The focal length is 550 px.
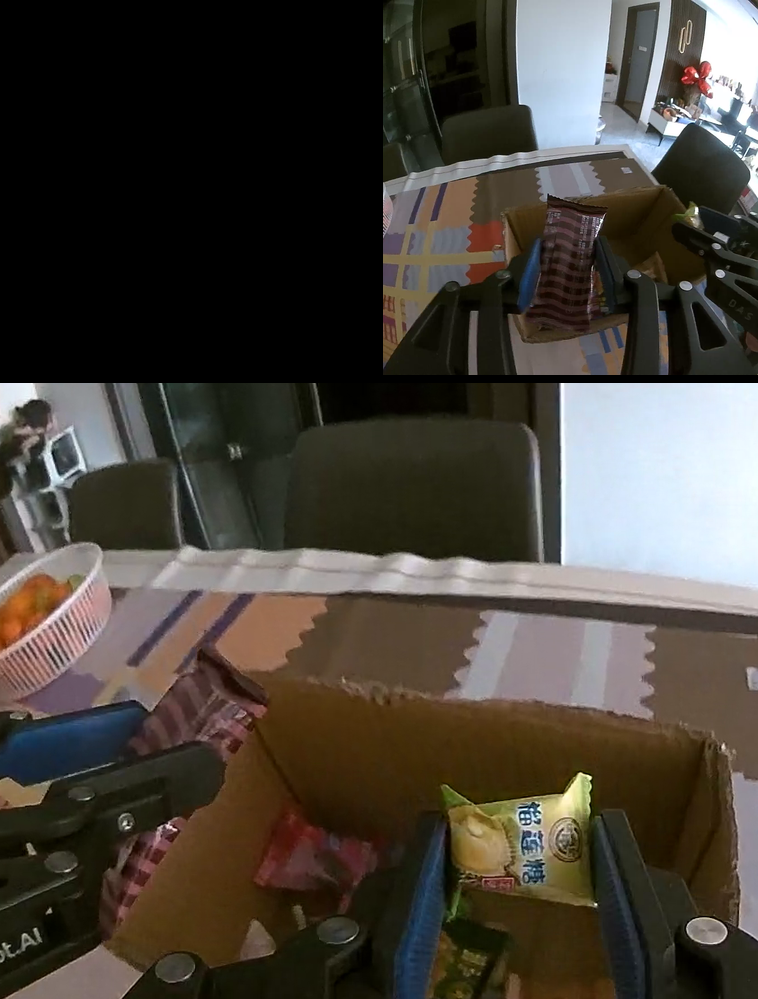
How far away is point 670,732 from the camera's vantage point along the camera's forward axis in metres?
0.189

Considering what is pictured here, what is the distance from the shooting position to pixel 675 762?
0.645 ft

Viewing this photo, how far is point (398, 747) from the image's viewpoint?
257 mm

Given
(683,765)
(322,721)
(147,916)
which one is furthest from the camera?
(322,721)

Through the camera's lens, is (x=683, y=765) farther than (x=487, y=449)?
No

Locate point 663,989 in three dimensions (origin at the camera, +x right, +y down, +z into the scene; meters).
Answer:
(0.036, 0.042, 0.060)

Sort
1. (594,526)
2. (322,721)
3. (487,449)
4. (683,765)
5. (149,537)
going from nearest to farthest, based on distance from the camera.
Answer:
(683,765) → (322,721) → (487,449) → (149,537) → (594,526)

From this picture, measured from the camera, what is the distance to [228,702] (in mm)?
182

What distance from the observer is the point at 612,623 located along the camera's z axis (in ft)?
1.523

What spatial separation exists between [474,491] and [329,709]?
48.3 cm

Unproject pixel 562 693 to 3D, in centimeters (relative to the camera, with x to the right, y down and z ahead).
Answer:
(14.3, 0.2, 41.7)

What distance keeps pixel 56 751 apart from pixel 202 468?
1.950 m

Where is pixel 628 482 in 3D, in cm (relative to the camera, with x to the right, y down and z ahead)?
(56.1, -48.9, 112.7)

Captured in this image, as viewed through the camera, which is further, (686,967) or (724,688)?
(724,688)

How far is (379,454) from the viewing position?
27.00 inches

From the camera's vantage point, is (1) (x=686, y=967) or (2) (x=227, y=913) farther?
(2) (x=227, y=913)

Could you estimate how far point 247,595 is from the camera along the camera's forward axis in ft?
2.051

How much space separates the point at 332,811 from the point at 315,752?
57 mm

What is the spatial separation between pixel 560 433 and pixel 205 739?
1206 millimetres

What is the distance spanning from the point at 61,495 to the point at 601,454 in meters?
1.931

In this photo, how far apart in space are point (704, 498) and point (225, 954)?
128.7 cm

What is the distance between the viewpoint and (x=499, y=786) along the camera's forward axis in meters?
0.250

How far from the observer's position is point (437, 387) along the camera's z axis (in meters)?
2.959
